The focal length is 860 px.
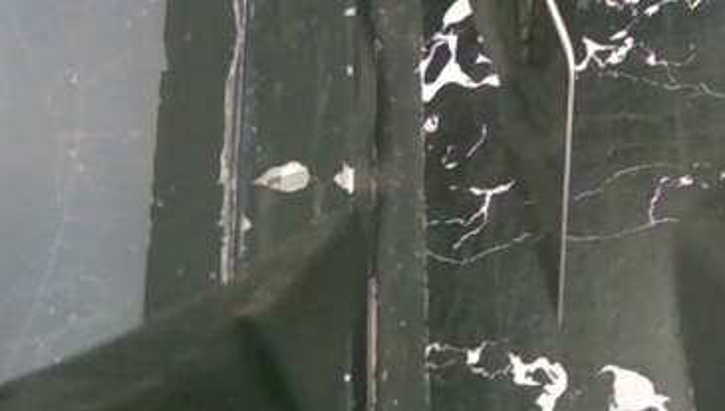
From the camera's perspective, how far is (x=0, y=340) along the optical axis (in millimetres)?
490

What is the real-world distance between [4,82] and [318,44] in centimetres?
23.8

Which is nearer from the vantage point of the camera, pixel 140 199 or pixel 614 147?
pixel 614 147

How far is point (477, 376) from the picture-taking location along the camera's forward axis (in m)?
0.305

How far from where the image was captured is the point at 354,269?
0.353m

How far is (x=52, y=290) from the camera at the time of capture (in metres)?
0.469

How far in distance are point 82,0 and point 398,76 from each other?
0.763ft

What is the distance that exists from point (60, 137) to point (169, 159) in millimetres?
92

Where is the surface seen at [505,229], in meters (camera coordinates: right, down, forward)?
(0.052, 0.008, 0.307)

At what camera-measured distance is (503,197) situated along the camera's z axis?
12.18 inches

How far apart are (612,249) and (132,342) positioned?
0.210 meters

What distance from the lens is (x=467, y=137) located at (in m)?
0.324

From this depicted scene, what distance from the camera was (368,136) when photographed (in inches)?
14.16

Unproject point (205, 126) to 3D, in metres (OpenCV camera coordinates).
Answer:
(-0.070, -0.038, 0.418)

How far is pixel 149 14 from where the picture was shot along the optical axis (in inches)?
18.16

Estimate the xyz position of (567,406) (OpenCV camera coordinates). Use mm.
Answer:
(67, 66, 282)

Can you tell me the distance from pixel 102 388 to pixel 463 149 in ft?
0.830

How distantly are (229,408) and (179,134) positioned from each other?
34.1cm

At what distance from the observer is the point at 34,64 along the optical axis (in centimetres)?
52.0
